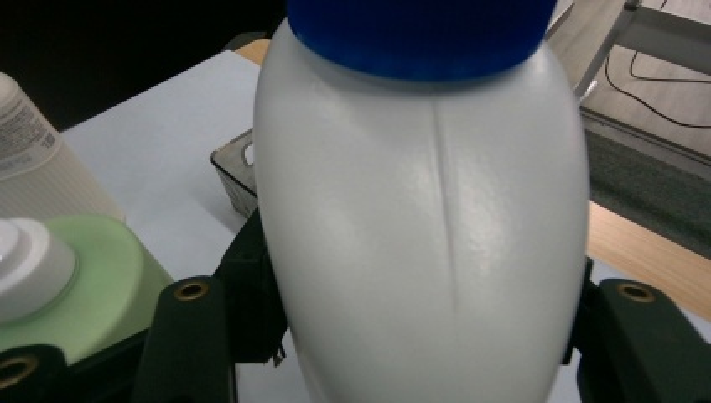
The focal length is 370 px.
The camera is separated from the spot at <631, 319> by 6.1 cm.
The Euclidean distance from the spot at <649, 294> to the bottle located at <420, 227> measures 4.6 cm.
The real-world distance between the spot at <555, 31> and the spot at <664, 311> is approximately 225.2 cm.
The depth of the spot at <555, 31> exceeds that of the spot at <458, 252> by 181.4 cm.
